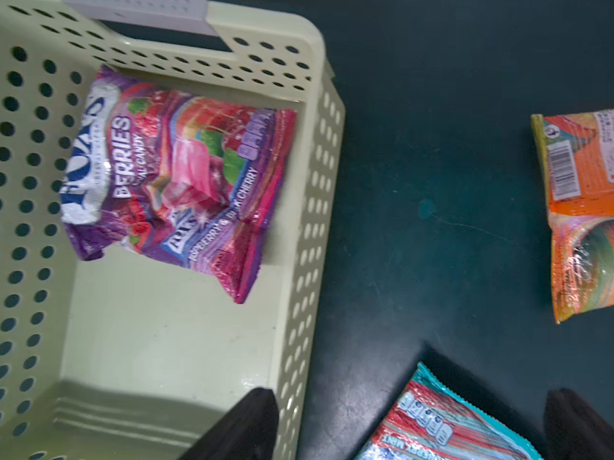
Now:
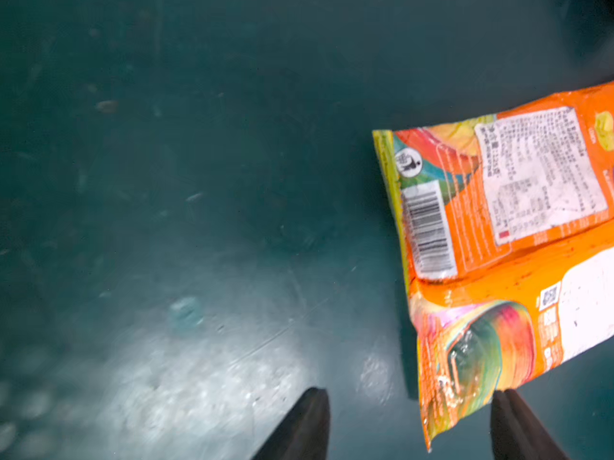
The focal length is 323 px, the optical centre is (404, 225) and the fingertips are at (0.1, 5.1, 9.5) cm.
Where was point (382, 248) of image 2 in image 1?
[532, 192]
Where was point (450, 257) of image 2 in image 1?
[575, 184]
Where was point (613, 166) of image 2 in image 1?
out of view
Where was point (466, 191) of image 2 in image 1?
[587, 147]
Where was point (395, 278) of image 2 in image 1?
[537, 210]
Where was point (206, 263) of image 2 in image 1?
[437, 182]
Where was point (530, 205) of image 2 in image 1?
out of view
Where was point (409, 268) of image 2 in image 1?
[549, 195]
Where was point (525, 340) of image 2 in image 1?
out of view
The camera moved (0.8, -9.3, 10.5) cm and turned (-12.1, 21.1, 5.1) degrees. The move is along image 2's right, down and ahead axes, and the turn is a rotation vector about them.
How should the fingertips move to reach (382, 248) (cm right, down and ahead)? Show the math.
Match in image 1: (532, 192)
Lens distortion: small
Corrected for the turn = (532, 192) rotated by (12.1, -21.1, -5.1) degrees = (403, 119)
Shift in y = 119 - 248 = -129 px
Pixels from centre = 119 - 225 = -106 px
Depth = (focal length × move down - pixels from centre × move ahead) / shift = (323 × (-9.3) - (-106) × 10.5) / (-129) = (-3003.9 - (-1113)) / (-129) = -1890.9 / (-129) = 14.7 cm
Right of the camera = (x - centre x) × depth / focal length = (382 - 404) × 14.7 / 323 = -1.0 cm
Down from the camera = (y - centre y) × depth / focal length = (248 - 225) × 14.7 / 323 = 1.0 cm
From the fingertips = (right, down, depth) - fingertips = (-1.0, 1.0, 14.7) - (0.1, 5.1, 9.5) = (-1.1, -4.1, 5.2) cm
If I closed now, would that point be between the fingertips? no
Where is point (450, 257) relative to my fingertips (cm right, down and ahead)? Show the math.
Match in image 1: (575, 184)
Lens distortion: small
Corrected for the turn = (575, 184) rotated by (12.1, -21.1, -5.1) degrees = (440, 111)
Shift in y = 111 - 257 = -146 px
Pixels from centre = 111 - 225 = -114 px
Depth = (focal length × move down - pixels from centre × move ahead) / shift = (323 × (-9.3) - (-114) × 10.5) / (-146) = (-3003.9 - (-1197)) / (-146) = -1806.9 / (-146) = 12.4 cm
Right of the camera = (x - centre x) × depth / focal length = (450 - 404) × 12.4 / 323 = 1.8 cm
Down from the camera = (y - centre y) × depth / focal length = (257 - 225) × 12.4 / 323 = 1.2 cm
From the fingertips = (right, down, depth) - fingertips = (1.8, 1.2, 12.4) - (0.1, 5.1, 9.5) = (1.7, -3.9, 2.9) cm
If I closed now, would that point be between the fingertips? no
